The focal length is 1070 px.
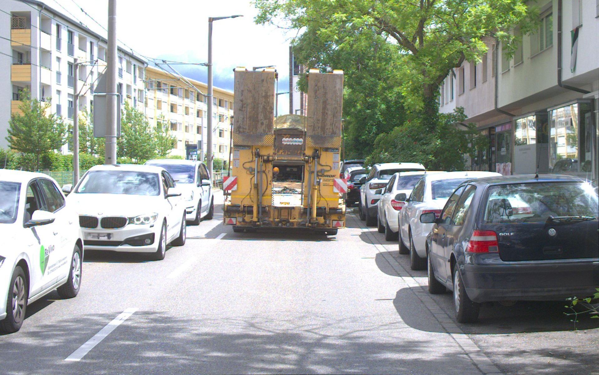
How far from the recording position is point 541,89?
111 feet

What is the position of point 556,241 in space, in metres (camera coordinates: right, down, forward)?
(2.43, 0.54, 10.01)

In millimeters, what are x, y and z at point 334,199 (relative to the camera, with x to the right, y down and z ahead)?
(744, 317, 21682)

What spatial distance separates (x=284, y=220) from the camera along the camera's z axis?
21759mm

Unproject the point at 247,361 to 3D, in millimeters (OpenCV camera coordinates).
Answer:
(-400, 1416, 8610)

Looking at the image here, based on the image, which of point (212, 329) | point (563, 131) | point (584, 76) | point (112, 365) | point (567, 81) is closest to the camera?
point (112, 365)

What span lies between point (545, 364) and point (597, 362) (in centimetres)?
41

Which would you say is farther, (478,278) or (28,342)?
(478,278)

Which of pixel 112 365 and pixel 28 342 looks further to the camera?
pixel 28 342

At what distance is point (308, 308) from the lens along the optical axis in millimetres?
11934

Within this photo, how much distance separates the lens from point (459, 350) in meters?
9.27

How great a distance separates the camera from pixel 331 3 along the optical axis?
1173 inches

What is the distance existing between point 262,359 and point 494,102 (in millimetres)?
36075

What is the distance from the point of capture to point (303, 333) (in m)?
10.2

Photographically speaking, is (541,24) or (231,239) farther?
(541,24)

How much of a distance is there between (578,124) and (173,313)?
2279 cm

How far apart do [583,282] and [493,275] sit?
2.72ft

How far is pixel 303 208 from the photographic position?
21789 millimetres

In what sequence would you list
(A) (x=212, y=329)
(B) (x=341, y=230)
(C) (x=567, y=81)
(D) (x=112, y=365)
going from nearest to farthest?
(D) (x=112, y=365) → (A) (x=212, y=329) → (B) (x=341, y=230) → (C) (x=567, y=81)

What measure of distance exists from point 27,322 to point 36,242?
31.3 inches

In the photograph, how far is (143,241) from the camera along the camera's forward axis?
54.0 feet

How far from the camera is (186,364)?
8.35 metres

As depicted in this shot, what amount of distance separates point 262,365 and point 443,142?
25158mm
